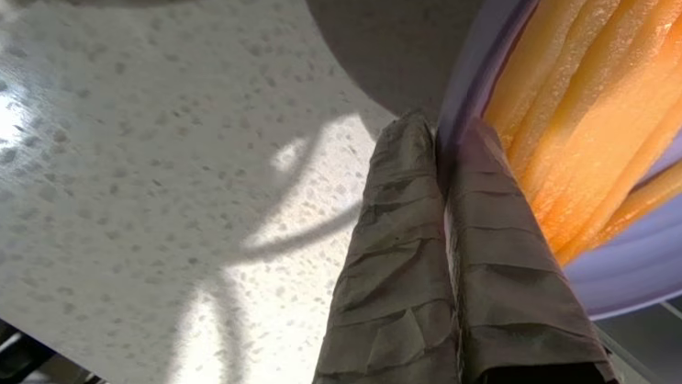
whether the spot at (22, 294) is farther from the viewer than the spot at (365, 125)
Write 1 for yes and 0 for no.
0

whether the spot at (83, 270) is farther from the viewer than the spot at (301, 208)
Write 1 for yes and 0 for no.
0

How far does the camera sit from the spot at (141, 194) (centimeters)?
approx. 17.9 cm

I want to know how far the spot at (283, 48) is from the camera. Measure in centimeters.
approx. 17.7 cm

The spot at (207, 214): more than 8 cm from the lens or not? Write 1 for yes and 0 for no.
1

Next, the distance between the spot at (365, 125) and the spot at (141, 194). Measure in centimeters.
approx. 7.7 cm

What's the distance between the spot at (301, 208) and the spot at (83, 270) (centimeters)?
approx. 7.2 cm

